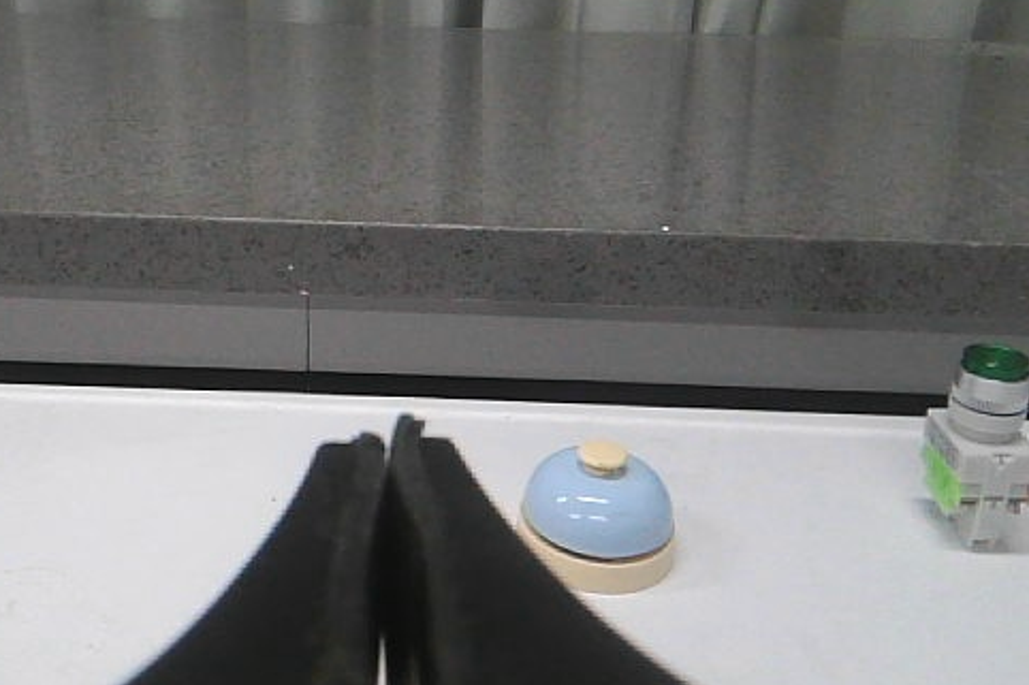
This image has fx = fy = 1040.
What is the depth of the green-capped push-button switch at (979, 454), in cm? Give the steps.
Physical span ≈ 8.8 cm
Endpoints: (979, 344), (979, 551)
Apparent span = 551 − 344 = 207 px
Distance = focal length × physical span ÷ apparent span = 1040 × 8.8 ÷ 207 = 44.2 cm
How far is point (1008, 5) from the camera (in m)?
1.10
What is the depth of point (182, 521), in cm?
44.6
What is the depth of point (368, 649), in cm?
8.5
